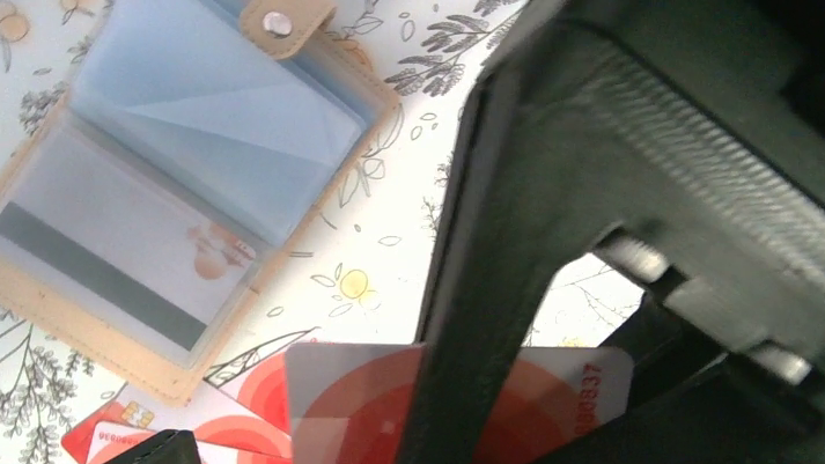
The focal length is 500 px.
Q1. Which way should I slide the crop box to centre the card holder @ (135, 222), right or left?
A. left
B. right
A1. A

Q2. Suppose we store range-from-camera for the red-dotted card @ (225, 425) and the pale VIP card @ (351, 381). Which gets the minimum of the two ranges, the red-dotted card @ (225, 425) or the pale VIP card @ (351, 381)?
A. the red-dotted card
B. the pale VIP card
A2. B

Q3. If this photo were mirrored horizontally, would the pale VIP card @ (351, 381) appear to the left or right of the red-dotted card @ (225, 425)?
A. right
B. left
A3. B

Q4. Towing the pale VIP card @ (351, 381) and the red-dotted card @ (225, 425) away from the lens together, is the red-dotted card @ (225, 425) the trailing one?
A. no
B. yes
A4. A

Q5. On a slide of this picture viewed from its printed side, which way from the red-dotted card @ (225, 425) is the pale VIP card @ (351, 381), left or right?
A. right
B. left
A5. A

